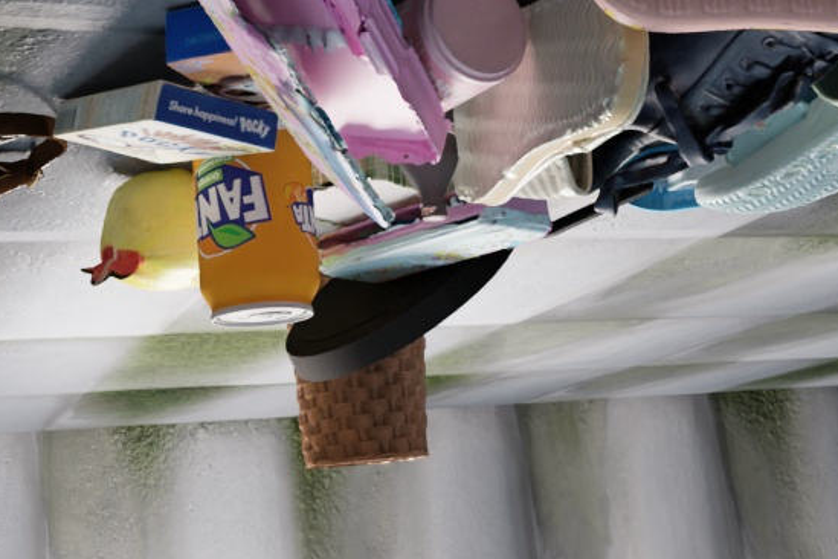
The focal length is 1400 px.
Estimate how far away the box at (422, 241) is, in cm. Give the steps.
Edge pixels: (320, 268), (547, 211)
True size ≈ 18.1 cm
Size in pixels = √((547 - 320)² + (268 - 211)²) = 234 px
Distance from the camera = focal length · true size / size in pixels = 1400 · 18.1 / 234 = 108.3 cm
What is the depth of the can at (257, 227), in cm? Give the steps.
Edge pixels: (280, 130), (294, 322)
True size ≈ 12.8 cm
Size in pixels = √((294 - 280)² + (322 - 130)²) = 193 px
Distance from the camera = focal length · true size / size in pixels = 1400 · 12.8 / 193 = 92.8 cm
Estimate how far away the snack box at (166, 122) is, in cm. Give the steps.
Edge pixels: (65, 100), (270, 151)
True size ≈ 12.9 cm
Size in pixels = √((270 - 65)² + (151 - 100)²) = 211 px
Distance from the camera = focal length · true size / size in pixels = 1400 · 12.9 / 211 = 85.6 cm
